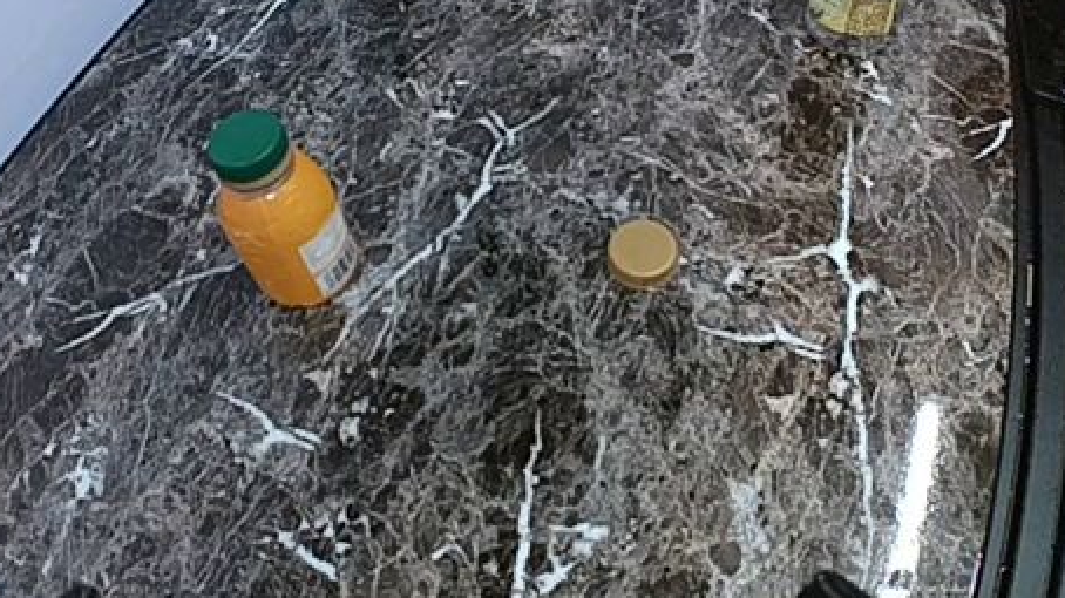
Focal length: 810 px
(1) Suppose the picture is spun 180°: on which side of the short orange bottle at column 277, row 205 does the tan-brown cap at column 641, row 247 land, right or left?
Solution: left
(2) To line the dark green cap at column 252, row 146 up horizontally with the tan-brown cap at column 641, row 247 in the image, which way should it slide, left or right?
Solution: right
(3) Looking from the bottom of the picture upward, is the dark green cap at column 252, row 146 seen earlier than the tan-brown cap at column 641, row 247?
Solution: no
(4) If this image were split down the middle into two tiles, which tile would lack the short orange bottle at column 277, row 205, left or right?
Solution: right
